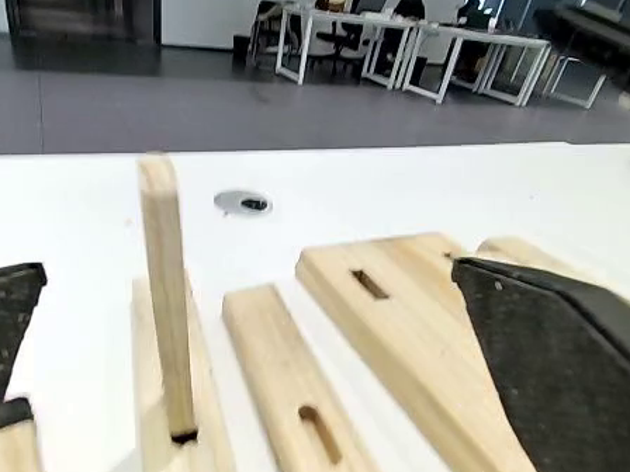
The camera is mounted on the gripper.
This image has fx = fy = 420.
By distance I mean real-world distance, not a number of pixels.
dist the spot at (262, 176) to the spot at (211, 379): 289 millimetres
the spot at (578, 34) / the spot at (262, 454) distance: 316 millimetres
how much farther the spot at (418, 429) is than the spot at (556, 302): 135 millimetres
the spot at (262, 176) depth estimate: 445 millimetres
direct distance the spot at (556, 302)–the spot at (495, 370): 21 millimetres
